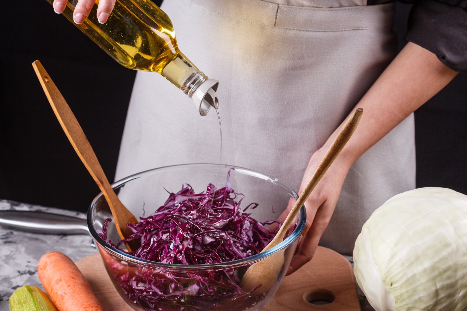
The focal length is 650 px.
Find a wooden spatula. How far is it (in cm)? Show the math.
Location: (87, 154)
Opposite edges: (35, 62), (137, 246)
Size in the image = √((137 - 35)² + (246 - 62)²) = 210 px
True size ≈ 26.0 cm
Distance = focal length × true size / size in the image = 650 × 26.0 / 210 = 80.5 cm
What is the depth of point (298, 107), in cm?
94.7
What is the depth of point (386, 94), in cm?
91.1
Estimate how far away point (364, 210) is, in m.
0.998
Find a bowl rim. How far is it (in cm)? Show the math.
Location: (206, 265)
Opposite edges: (88, 226), (303, 224)
Size in the image = √((303 - 88)² + (226 - 224)²) = 215 px
True size ≈ 23.1 cm
Distance = focal length × true size / size in the image = 650 × 23.1 / 215 = 69.8 cm
